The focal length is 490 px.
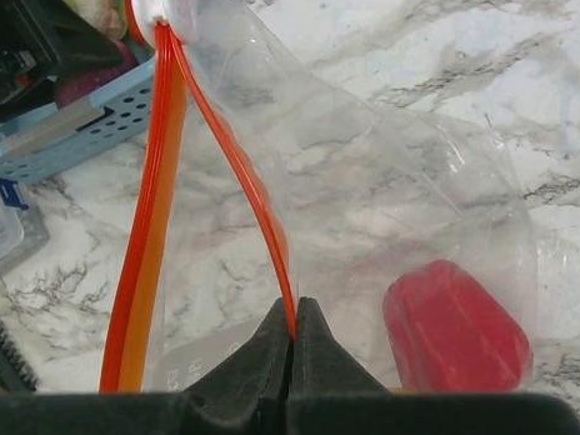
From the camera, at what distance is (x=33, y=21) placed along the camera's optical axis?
0.964 feet

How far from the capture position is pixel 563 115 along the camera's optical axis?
32.0 centimetres

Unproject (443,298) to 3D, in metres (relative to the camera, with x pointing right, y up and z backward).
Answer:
(0.089, -0.047, -0.279)

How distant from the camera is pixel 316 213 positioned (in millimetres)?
367

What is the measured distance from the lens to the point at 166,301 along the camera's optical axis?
1.306 feet

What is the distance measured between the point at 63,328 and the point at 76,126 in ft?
0.58

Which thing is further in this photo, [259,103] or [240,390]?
[259,103]

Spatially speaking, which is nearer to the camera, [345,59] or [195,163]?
[345,59]

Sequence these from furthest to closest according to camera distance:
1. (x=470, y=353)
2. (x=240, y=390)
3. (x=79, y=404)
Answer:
(x=470, y=353) → (x=240, y=390) → (x=79, y=404)

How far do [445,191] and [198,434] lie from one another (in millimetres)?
321

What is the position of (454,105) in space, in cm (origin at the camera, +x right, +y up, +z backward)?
(11.6, 7.9, -34.5)

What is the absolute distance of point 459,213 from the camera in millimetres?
333

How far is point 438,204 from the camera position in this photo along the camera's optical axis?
1.110 feet

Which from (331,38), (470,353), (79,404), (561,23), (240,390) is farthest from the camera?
(331,38)

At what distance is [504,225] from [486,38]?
0.13 m

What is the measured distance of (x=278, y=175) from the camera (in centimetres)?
38.1

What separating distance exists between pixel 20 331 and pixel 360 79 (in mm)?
364

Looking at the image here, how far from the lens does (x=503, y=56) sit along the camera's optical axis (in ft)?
1.11

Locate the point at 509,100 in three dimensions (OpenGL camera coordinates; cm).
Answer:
(15.1, 8.0, -33.3)

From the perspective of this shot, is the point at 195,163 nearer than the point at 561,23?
No

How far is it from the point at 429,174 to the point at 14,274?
1.226ft

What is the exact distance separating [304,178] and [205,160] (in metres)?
0.09

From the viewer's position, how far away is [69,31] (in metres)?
0.33
